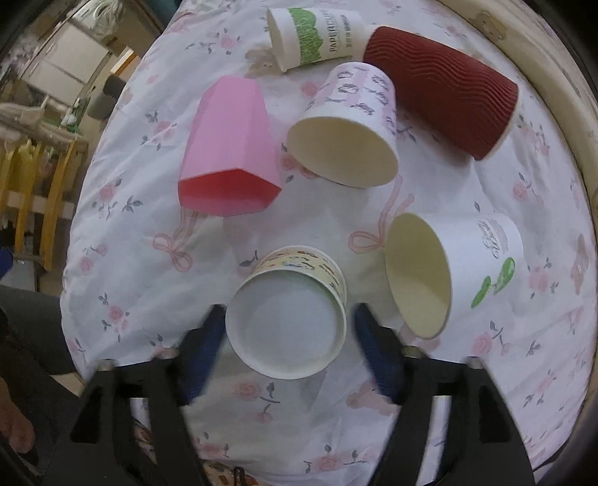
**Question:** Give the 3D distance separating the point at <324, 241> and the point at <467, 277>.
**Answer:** Approximately 99 mm.

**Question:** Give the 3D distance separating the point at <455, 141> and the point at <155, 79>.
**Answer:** Approximately 323 mm.

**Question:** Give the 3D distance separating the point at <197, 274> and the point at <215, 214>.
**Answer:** Approximately 50 mm.

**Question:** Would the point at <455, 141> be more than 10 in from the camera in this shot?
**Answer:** No.

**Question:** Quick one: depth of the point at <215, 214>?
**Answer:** Approximately 164 mm.

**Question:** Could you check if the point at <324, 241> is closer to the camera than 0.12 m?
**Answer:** No.

